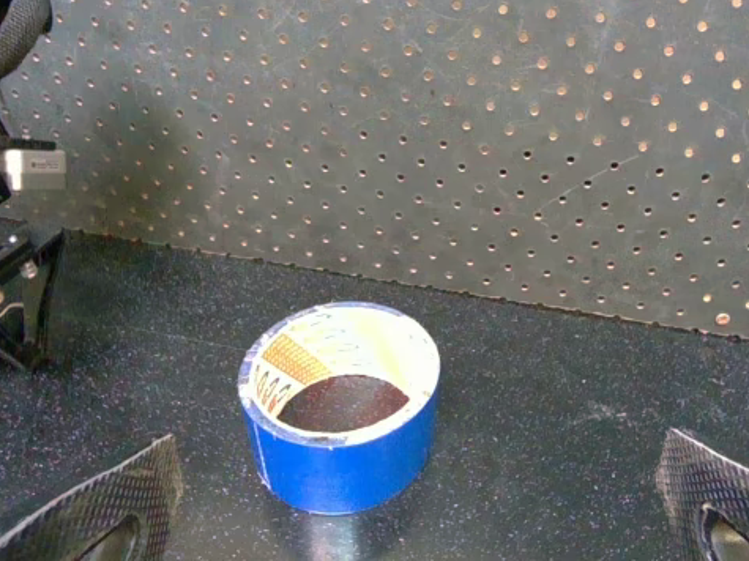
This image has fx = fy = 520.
how far do I still have to push forward to be even with the tape roll @ (335, 471)
Answer in mm. 73
vertical gripper-frame offset to the tape roll @ (335, 471)? Answer in mm. 92 down
The tape roll @ (335, 471) sideways from the fingers: how far? Answer in mm. 36 left
